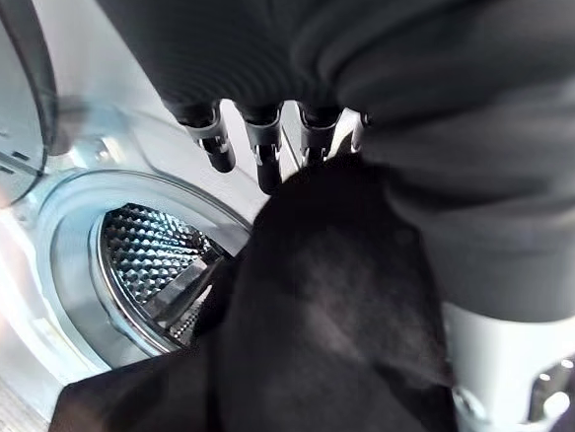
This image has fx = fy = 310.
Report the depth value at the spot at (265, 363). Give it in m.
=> 0.096 metres
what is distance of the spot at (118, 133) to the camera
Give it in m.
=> 0.283 metres
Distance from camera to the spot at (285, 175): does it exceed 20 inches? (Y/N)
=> N
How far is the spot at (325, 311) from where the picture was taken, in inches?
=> 4.0 inches
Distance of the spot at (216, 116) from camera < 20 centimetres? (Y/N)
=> Y
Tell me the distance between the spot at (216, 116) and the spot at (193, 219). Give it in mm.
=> 204 millimetres
